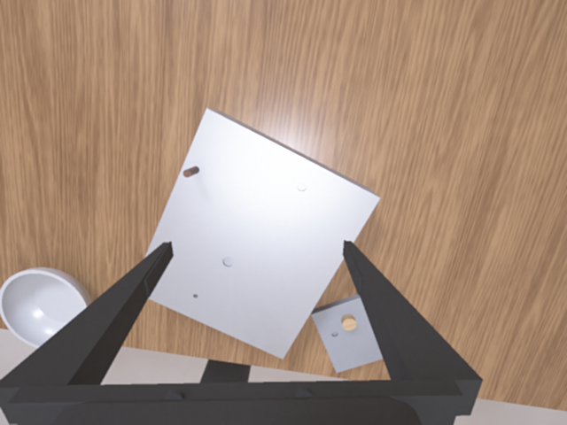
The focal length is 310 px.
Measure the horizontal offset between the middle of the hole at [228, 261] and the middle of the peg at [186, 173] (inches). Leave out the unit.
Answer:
3.5
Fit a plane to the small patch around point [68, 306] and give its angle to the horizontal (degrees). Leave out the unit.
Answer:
0
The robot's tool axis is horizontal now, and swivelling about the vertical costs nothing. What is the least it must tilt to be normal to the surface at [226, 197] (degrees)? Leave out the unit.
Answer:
90
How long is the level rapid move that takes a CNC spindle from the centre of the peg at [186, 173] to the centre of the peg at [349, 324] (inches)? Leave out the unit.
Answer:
8.8
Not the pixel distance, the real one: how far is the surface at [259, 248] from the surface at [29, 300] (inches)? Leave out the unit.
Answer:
11.2
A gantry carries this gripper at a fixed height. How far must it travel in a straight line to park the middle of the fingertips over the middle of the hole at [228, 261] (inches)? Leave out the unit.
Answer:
2.8
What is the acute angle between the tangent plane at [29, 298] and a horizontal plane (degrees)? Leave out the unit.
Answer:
33
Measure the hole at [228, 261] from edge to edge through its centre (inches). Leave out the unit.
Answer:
0.4
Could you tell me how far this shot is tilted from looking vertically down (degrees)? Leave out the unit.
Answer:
15
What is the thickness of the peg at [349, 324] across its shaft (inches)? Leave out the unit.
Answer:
0.6
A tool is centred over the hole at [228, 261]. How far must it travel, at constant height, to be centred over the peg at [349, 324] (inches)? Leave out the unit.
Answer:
5.8
